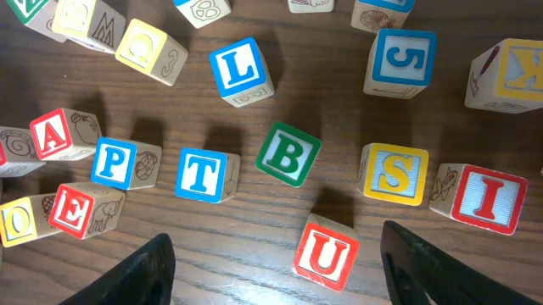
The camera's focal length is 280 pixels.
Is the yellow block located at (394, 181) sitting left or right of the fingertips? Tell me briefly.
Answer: To reach the yellow block located at (394, 181), the hand has to go right.
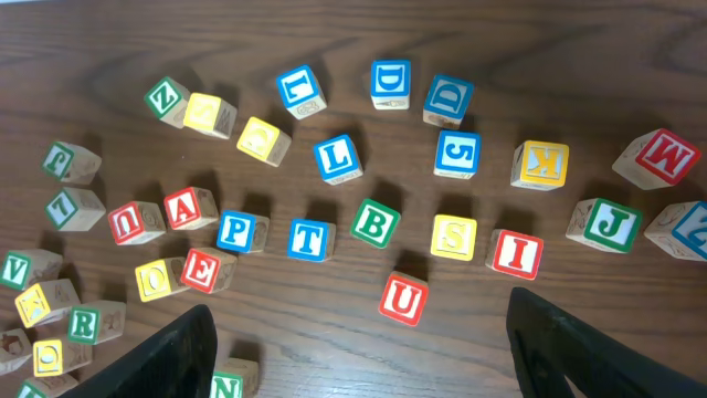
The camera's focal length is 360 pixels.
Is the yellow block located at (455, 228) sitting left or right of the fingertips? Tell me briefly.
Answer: To reach the yellow block located at (455, 228), the hand has to go right.
